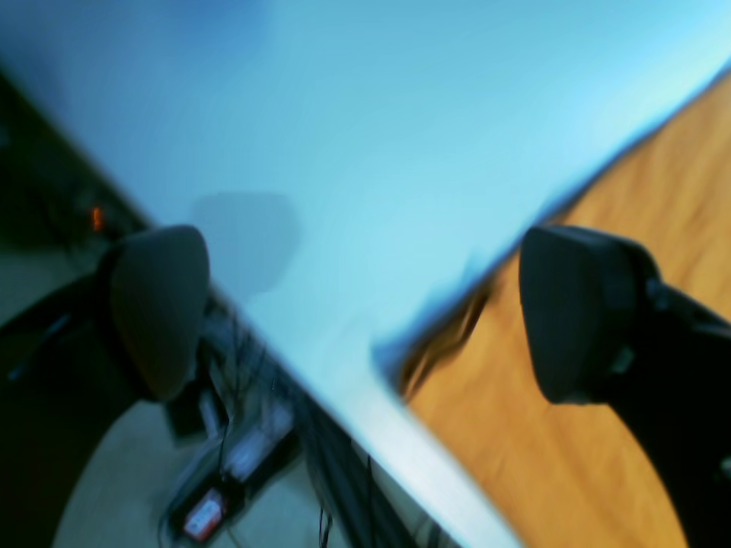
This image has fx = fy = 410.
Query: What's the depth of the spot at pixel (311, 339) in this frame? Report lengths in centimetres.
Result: 19.6 cm from the camera.
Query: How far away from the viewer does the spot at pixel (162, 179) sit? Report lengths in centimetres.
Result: That's 16.3 cm.
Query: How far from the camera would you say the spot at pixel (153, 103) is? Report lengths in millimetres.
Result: About 158 mm from the camera.
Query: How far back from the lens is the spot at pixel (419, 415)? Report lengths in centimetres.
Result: Its depth is about 22.2 cm.
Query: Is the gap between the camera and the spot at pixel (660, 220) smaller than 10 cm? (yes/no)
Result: No.
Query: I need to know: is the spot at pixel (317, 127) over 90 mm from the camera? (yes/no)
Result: Yes.
